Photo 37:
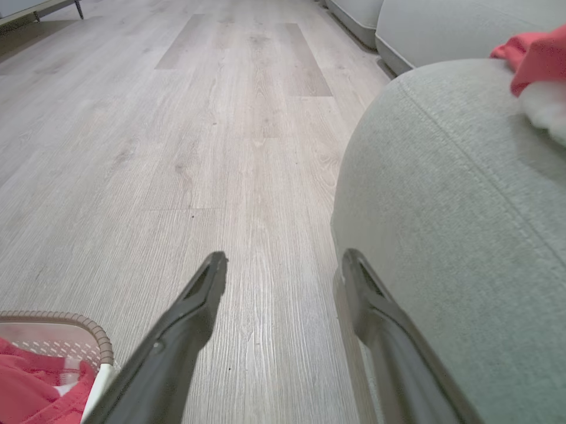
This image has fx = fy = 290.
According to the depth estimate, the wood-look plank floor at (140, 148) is 82.7 cm from the camera.
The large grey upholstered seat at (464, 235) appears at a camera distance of 17.6 cm.
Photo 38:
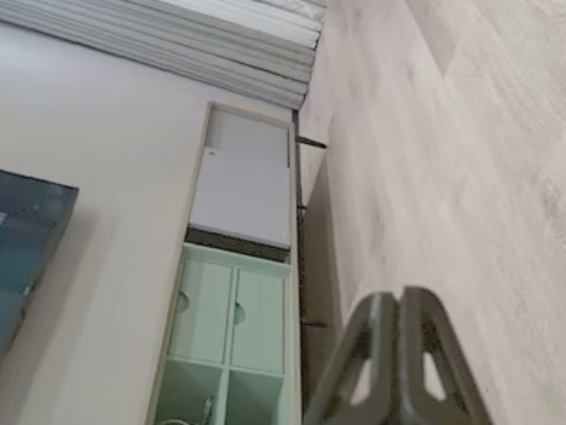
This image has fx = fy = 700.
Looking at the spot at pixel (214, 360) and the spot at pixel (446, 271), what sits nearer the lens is the spot at pixel (446, 271).
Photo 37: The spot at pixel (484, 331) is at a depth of 15.3 cm.
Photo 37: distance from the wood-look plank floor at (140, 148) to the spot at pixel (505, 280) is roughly 88.0 cm
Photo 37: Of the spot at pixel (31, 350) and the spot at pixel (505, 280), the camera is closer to the spot at pixel (505, 280).
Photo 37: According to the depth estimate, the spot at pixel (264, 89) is 114.8 cm from the camera.
